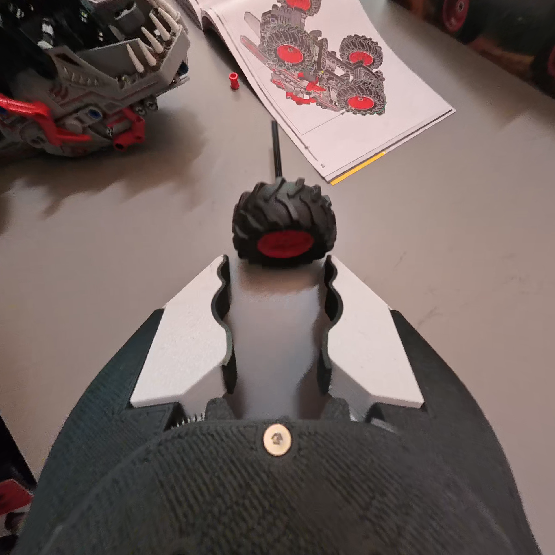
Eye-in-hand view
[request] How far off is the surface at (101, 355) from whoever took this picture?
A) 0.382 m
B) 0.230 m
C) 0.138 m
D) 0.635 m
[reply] C
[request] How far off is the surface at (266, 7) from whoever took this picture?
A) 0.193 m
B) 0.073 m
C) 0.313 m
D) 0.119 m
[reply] A
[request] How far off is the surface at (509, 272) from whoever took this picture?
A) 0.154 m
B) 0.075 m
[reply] A
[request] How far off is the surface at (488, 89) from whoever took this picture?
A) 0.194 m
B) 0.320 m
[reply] A
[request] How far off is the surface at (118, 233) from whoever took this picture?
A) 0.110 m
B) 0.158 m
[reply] B
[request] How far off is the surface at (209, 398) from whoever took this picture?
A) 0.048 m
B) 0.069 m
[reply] B
